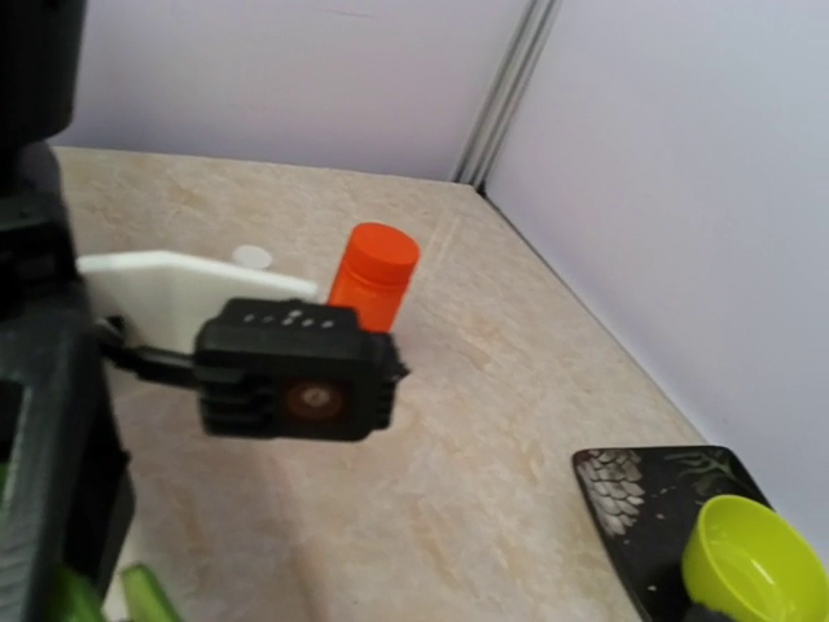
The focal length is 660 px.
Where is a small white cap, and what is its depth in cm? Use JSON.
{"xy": [261, 259], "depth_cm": 47.8}
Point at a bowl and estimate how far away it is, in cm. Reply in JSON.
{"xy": [749, 566], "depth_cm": 43.4}
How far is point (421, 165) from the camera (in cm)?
91.2
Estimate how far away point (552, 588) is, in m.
0.398
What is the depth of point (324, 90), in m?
0.769
